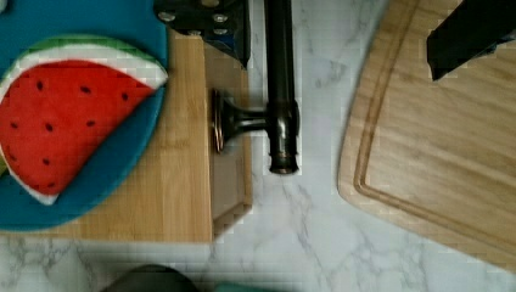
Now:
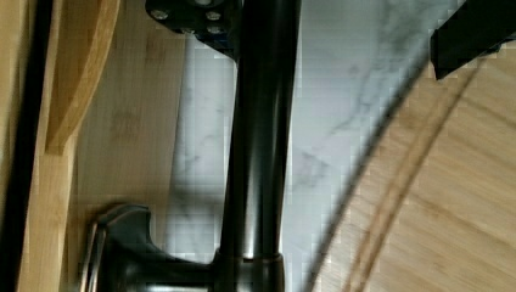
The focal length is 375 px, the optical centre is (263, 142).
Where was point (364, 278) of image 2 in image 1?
[374, 124]
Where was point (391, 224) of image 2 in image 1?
[385, 91]
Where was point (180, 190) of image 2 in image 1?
[260, 96]
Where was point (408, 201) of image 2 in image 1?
[394, 75]
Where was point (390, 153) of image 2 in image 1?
[379, 50]
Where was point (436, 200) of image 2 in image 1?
[411, 72]
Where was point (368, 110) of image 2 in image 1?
[366, 27]
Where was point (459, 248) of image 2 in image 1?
[428, 98]
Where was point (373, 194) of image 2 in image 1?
[372, 75]
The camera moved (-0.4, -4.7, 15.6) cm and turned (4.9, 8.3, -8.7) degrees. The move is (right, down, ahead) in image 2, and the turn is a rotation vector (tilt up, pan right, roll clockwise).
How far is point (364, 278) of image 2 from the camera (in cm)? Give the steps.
Match in image 1: (374, 124)
Lens distortion: small
Corrected for the turn = (374, 124) rotated by (-4.9, -8.3, 8.7) degrees = (316, 169)
Parallax in y = 169 - 278 = -109 px
Pixels from centre = 169 - 142 = 27 px
Depth = (focal length * move down - pixels from centre * move ahead) / parallax = (375 * (-4.7) - 27 * 15.6) / (-109) = (-1762.5 - 421.2) / (-109) = -2183.7 / (-109) = 20.0 cm
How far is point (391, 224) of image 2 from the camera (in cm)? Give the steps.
Match in image 1: (385, 91)
Lens distortion: small
Corrected for the turn = (385, 91) rotated by (-4.9, -8.3, 8.7) degrees = (330, 139)
Parallax in y = 139 - 224 = -85 px
Pixels from centre = 139 - 142 = -3 px
Depth = (focal length * move down - pixels from centre * move ahead) / parallax = (375 * (-4.7) - (-3) * 15.6) / (-85) = (-1762.5 - (-46.8)) / (-85) = -1715.7 / (-85) = 20.2 cm
